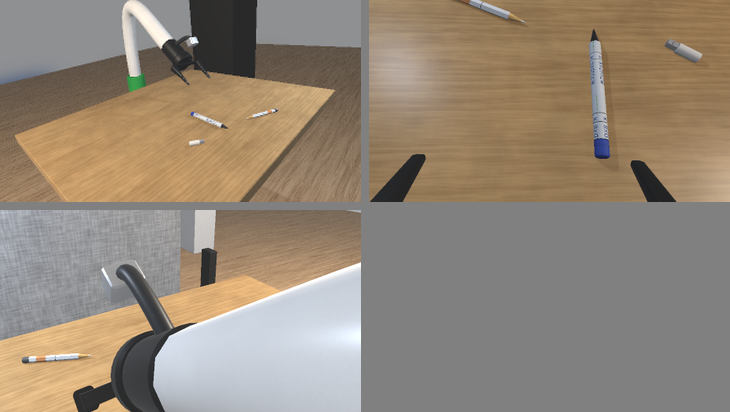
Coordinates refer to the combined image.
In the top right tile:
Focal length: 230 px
sideways + vertical offset from gripper axis to the plug near (683, 51)

17.4 centimeters right / 0.5 centimeters up

To aim at the pencil near (481, 5), where should the TCP go, across and up or down?

5.9 centimeters left / 5.1 centimeters up

Give me the side offset to the marker near (598, 100), measured from the fingertips.

6.5 centimeters right

